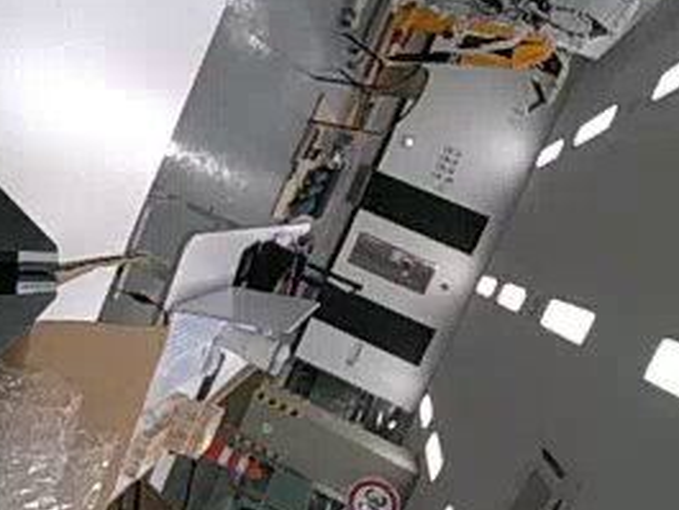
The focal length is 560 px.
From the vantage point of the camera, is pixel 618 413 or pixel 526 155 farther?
pixel 526 155

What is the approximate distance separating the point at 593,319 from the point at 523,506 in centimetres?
161.8

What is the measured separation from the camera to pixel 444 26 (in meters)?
6.156

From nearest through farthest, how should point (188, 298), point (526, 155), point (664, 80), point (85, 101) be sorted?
point (85, 101) < point (188, 298) < point (664, 80) < point (526, 155)

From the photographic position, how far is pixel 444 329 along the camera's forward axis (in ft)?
35.603

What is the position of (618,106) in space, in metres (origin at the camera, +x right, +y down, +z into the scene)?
(3.326, -1.784, 7.089)

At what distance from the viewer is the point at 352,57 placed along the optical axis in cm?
491.4

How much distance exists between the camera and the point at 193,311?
1034 millimetres

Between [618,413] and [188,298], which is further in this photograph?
[618,413]

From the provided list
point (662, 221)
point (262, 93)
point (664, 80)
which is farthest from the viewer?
point (664, 80)

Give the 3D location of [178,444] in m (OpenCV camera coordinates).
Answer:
(-0.373, 0.438, 1.230)

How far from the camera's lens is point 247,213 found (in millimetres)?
3993

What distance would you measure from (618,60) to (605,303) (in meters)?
4.889

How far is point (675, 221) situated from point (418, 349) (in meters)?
7.040

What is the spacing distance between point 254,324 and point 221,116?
6.852 ft

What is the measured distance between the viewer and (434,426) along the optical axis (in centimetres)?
853.4

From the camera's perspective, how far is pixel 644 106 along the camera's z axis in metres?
6.094

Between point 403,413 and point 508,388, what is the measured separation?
17.230 ft

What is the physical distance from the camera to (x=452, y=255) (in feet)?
35.379

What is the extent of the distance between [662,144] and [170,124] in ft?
18.287

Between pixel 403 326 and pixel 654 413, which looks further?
pixel 403 326

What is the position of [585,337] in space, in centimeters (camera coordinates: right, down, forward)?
(199.9, 68.1, 476.0)

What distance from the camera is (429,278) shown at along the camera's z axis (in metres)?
10.835
